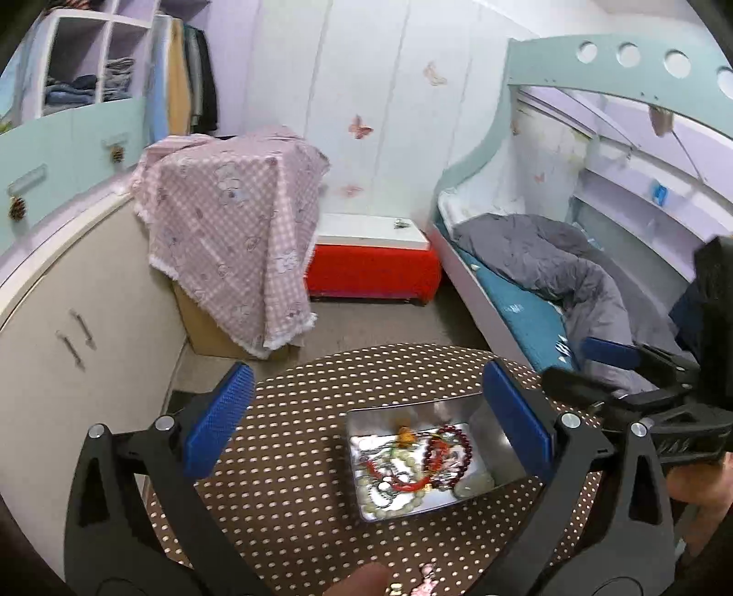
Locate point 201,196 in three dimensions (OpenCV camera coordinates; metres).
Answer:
(-0.482, -0.251, 0.694)

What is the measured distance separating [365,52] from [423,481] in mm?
1562

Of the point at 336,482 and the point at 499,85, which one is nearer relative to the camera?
the point at 336,482

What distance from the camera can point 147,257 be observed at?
0.693 metres

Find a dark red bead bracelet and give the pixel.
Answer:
(446, 455)

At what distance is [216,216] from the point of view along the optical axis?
731mm

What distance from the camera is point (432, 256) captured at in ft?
4.559

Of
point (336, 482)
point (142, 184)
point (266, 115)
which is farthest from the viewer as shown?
point (266, 115)

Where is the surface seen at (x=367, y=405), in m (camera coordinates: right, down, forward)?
(0.000, 0.128, 0.281)

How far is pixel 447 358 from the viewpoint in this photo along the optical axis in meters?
0.348

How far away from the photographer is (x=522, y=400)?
3.08 inches

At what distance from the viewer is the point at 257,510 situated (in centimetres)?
16.8

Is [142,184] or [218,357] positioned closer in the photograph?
[142,184]

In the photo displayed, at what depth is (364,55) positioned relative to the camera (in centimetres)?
106.0

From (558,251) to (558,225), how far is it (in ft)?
1.295

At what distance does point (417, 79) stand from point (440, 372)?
1.436m

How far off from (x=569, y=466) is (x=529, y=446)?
0.070ft

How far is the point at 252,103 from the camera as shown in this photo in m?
1.105
